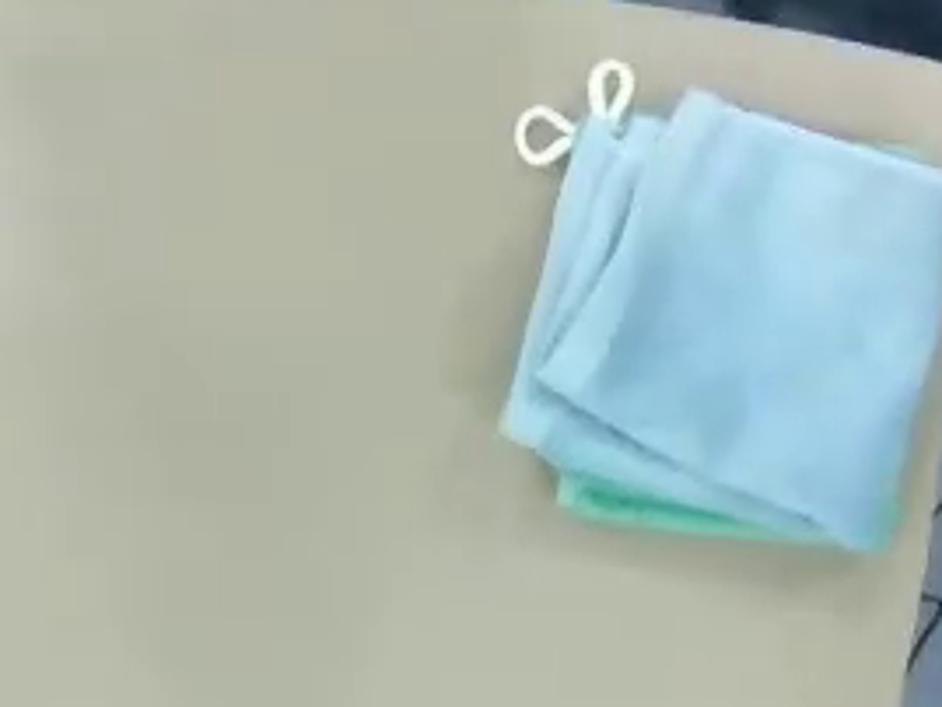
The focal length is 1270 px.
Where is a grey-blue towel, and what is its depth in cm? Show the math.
Position in the image: (754, 299)
Opposite edges: (541, 277), (927, 377)
Apparent size = √((927 - 541)² + (377 - 277)²) = 399 px
Physical size ≈ 18.9 cm
Depth = focal length × physical size / apparent size = 1270 × 18.9 / 399 = 60.2 cm
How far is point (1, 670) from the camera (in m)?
0.640
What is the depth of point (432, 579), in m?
0.613
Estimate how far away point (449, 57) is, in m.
0.617
